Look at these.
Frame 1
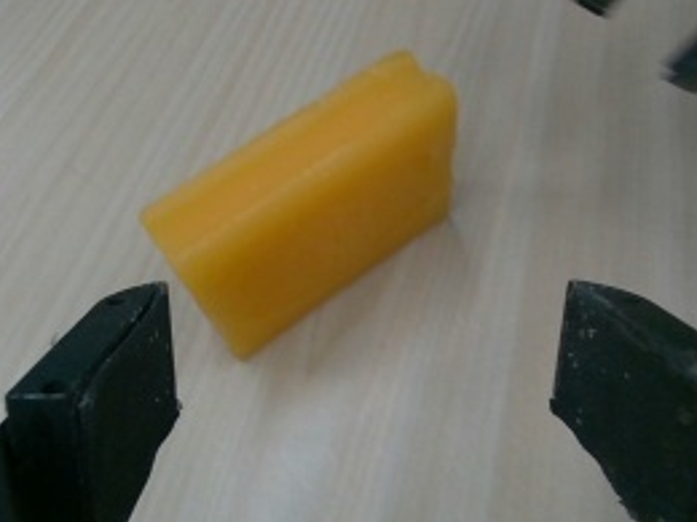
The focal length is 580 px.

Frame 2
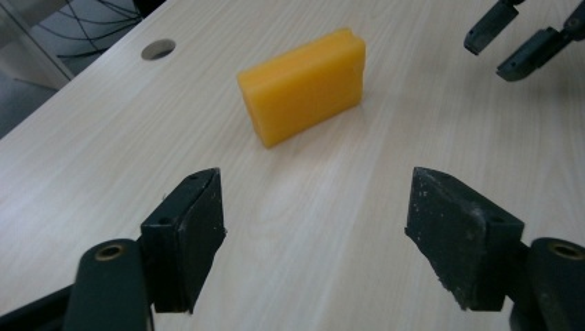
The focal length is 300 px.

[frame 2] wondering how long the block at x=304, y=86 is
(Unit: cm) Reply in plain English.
10.8 cm end to end.
